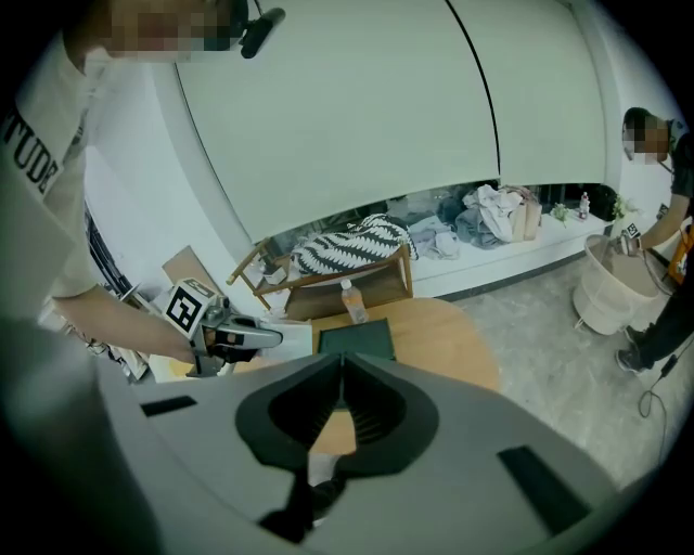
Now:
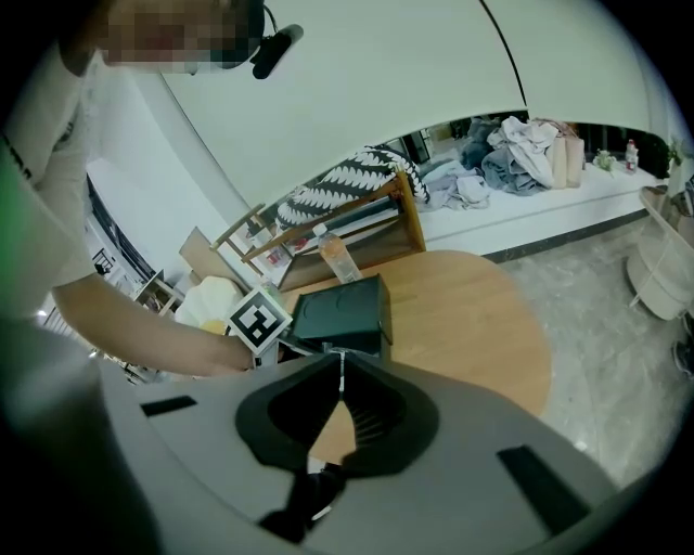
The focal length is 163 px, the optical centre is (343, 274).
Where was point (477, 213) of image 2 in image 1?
[450, 262]
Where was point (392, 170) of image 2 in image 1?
[398, 243]
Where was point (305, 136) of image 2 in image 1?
[315, 182]
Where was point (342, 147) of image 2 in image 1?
[346, 198]
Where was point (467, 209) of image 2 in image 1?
[442, 259]
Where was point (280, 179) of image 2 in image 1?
[284, 215]
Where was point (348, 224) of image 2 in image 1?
hidden
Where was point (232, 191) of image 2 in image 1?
[233, 217]
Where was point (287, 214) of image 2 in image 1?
[311, 263]
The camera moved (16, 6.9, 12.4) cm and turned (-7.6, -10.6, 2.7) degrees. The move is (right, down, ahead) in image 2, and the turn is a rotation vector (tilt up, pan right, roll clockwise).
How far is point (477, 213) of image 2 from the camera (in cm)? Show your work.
Same point in image 1: (450, 262)
Lens distortion: too large to triangulate
Depth ~ 58.3 cm
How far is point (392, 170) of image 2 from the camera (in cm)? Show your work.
Same point in image 1: (398, 243)
Lens distortion: too large to triangulate
Depth ~ 35.6 cm
